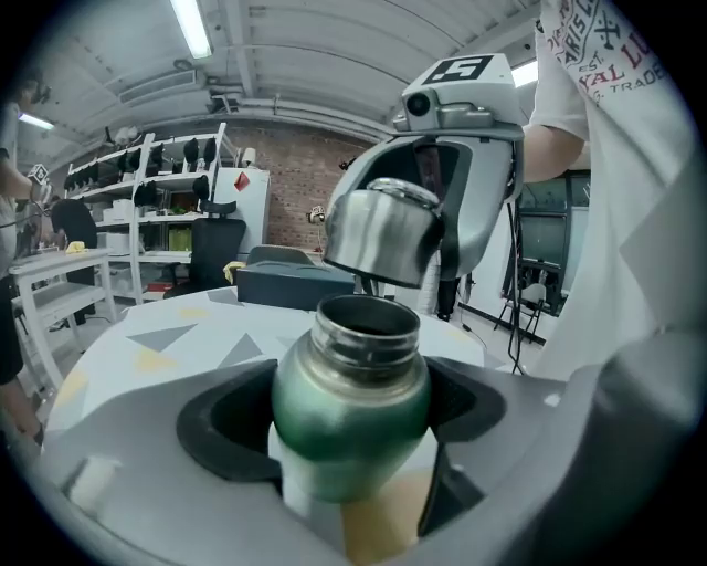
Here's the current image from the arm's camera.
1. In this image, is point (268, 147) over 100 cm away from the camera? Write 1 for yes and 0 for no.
1
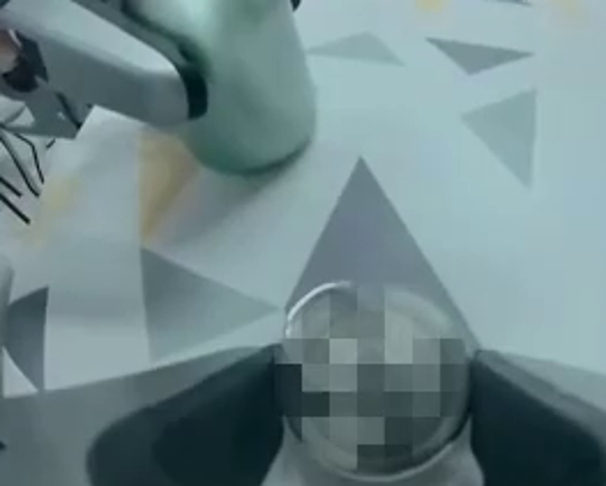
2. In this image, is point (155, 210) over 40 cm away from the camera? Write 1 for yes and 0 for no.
0
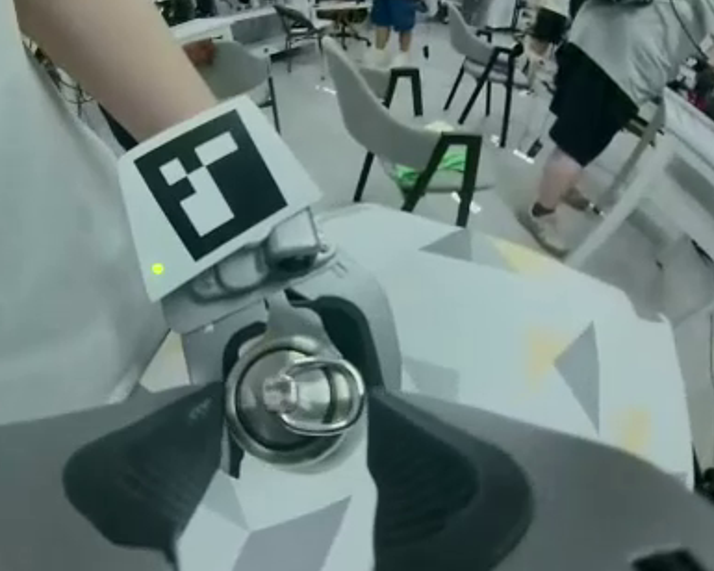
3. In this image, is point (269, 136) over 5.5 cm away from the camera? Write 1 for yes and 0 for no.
1
